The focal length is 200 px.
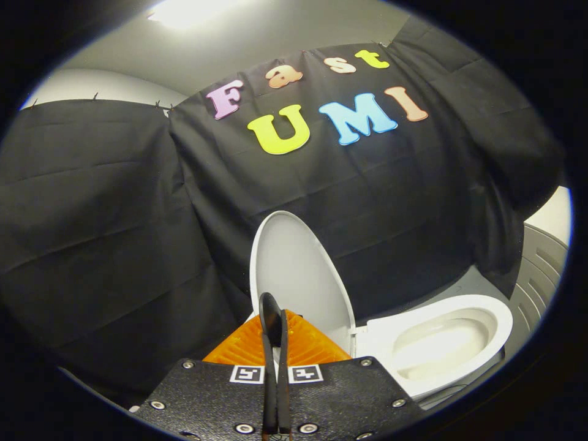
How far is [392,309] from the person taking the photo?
3.393 ft

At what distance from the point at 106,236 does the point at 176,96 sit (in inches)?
86.77

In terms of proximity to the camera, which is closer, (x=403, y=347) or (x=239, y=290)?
(x=403, y=347)

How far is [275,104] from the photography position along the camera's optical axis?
0.973 m

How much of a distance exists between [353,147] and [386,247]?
24.12 inches

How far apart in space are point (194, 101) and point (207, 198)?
2.759 ft

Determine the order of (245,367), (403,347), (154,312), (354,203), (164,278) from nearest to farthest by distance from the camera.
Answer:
1. (245,367)
2. (403,347)
3. (154,312)
4. (164,278)
5. (354,203)

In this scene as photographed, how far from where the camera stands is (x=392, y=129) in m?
0.888

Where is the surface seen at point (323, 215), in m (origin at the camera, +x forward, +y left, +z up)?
(0.999, -0.149, 0.030)

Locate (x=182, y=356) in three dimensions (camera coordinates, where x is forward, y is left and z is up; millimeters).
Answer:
(610, 503, -724)

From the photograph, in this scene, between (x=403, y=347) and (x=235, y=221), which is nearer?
(x=403, y=347)

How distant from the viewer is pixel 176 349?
0.611 meters

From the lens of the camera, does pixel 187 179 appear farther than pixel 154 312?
Yes

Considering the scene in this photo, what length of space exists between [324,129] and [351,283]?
0.958m

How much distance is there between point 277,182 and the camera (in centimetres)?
100.7

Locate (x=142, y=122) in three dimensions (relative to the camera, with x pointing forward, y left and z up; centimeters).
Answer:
(87.4, 96.0, 75.9)

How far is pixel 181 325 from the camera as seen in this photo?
2.305 feet

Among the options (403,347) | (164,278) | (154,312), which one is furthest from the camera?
(164,278)

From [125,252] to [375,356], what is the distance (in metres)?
0.995

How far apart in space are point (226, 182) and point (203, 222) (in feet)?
0.981

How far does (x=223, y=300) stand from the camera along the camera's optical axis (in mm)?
990

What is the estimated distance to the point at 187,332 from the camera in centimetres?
71.0

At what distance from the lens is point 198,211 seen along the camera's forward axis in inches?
41.71
